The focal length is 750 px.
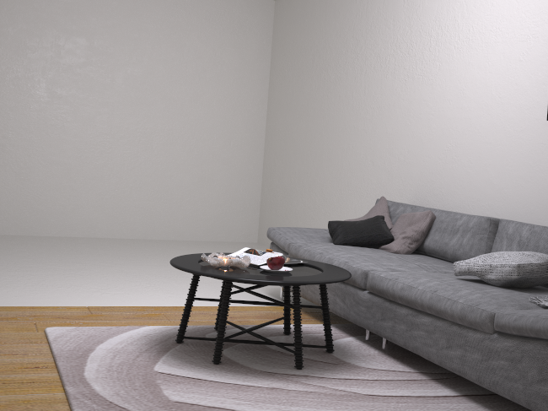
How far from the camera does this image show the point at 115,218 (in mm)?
8372

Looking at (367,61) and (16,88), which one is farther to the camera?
(16,88)

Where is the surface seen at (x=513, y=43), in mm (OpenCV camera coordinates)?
(1555, -1051, 4837)

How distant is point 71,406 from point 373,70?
14.7 feet

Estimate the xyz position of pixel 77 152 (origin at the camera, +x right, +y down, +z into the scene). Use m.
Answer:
(-2.16, -0.59, 8.16)

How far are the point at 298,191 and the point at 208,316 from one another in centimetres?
346

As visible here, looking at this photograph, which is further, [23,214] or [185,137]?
[185,137]

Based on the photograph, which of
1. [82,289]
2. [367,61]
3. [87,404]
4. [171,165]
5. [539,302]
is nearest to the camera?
[87,404]

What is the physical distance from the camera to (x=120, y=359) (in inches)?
139

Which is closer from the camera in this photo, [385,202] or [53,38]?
[385,202]

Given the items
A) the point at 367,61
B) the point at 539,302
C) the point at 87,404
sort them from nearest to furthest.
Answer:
1. the point at 87,404
2. the point at 539,302
3. the point at 367,61

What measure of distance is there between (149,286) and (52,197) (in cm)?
300

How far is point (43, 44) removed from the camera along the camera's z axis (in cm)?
792

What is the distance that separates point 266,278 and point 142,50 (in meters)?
5.45

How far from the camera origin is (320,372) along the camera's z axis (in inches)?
141

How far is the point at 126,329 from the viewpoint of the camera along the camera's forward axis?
412cm

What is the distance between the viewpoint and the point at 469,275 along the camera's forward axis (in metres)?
3.93

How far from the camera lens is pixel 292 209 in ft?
26.5

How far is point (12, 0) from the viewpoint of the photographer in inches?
306

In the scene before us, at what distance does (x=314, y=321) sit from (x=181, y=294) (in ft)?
3.58

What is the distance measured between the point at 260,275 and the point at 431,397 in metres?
0.94

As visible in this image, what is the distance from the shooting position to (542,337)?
2.89 meters

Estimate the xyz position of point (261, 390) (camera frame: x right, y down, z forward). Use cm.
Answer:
(-5, 79, 324)
